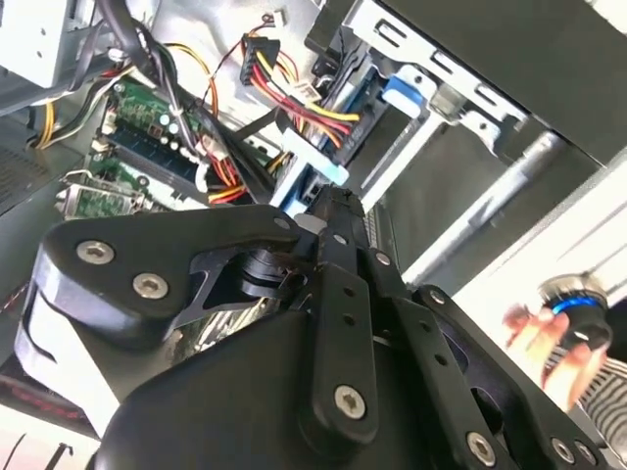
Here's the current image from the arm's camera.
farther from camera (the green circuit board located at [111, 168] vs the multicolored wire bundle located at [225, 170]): The green circuit board
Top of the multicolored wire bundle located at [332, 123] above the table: 15.9 centimeters
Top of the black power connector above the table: 13.9 centimeters
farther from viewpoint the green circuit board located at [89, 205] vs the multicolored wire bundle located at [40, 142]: The green circuit board
